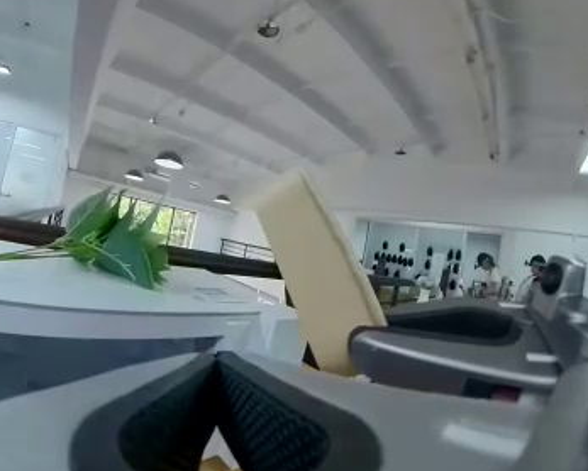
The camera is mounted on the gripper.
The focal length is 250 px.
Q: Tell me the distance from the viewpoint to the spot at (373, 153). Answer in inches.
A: Roughly 216.7 inches
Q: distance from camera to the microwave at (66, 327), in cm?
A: Roughly 14.9 centimeters
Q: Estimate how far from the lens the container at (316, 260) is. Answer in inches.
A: Roughly 6.1 inches
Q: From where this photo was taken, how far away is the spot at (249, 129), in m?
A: Roughly 4.651 meters
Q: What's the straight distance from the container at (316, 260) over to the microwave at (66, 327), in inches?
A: Roughly 8.0 inches
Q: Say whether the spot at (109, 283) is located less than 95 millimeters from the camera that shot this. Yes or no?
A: No
